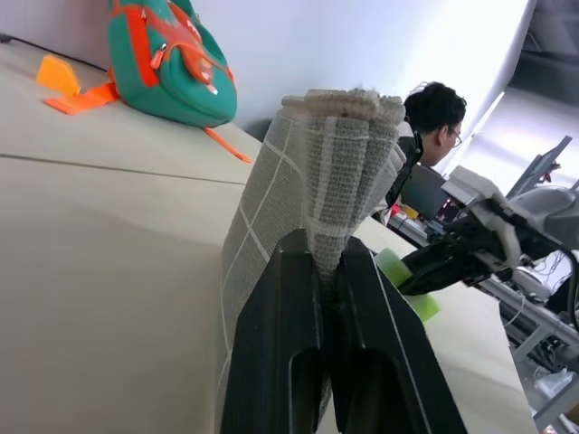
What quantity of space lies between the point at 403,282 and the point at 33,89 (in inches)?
17.23

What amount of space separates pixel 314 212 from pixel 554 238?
0.32 meters

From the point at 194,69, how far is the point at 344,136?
1.677 feet

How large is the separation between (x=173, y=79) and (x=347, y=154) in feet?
1.65

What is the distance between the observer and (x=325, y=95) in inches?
3.02

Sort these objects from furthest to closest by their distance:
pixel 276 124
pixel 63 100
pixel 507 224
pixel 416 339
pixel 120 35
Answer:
pixel 120 35
pixel 63 100
pixel 507 224
pixel 276 124
pixel 416 339

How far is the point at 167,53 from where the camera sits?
489 mm

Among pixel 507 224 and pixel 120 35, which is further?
pixel 120 35

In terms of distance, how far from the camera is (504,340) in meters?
0.49

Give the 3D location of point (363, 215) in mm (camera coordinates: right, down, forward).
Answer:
(16, -1, 73)

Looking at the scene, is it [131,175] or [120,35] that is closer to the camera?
[131,175]

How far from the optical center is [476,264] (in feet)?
1.01

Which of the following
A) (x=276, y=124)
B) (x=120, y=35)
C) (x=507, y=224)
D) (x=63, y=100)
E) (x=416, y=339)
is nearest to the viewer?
(x=416, y=339)

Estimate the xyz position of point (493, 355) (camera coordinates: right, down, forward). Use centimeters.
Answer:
(25.0, 16.0, 41.6)

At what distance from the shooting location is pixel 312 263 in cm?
6.9

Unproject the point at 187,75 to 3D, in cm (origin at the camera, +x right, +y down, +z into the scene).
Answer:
(-14.0, -21.3, 51.8)

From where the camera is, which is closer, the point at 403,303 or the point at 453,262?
the point at 403,303

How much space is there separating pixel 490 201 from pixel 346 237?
27.2cm

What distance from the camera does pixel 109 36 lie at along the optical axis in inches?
19.53

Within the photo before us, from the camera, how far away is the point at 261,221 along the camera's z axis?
145mm

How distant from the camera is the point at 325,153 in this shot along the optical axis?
2.68 inches

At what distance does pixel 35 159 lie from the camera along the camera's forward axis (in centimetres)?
26.4
